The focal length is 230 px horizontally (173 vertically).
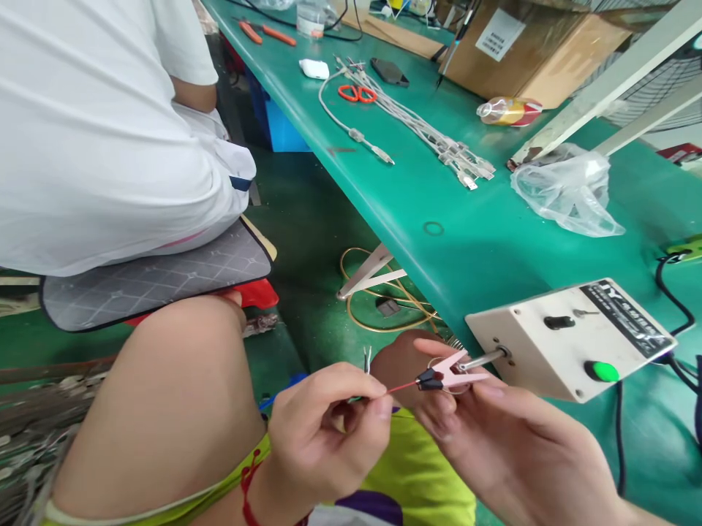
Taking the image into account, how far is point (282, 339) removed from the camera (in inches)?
36.41

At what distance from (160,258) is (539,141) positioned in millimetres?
784

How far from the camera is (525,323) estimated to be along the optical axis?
0.18 metres

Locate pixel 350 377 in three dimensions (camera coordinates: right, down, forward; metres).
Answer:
(0.000, 0.097, 0.146)

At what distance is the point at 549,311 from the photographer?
19.0cm

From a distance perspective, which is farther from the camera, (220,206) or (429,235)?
(220,206)

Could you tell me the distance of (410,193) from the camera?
0.33 m

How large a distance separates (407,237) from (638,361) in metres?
0.25

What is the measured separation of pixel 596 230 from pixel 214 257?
69.8 centimetres

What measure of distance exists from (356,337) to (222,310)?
2.406 feet

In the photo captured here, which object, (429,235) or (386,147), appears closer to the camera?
(429,235)

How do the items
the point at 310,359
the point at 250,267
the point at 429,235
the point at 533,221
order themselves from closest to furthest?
the point at 429,235, the point at 533,221, the point at 250,267, the point at 310,359

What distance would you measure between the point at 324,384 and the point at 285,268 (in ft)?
3.31

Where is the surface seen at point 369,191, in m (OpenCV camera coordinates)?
(0.027, -0.134, 0.321)

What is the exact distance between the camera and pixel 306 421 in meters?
0.14

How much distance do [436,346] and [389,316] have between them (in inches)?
33.23

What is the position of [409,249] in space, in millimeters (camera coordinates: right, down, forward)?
(73, -23, 279)

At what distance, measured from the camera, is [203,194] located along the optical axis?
361 millimetres

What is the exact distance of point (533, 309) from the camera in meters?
0.19

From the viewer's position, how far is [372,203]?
0.31 m

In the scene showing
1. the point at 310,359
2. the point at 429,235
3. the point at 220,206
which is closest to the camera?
the point at 429,235

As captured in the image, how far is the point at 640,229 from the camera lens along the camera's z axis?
0.46 meters

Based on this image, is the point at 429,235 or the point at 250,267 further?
the point at 250,267
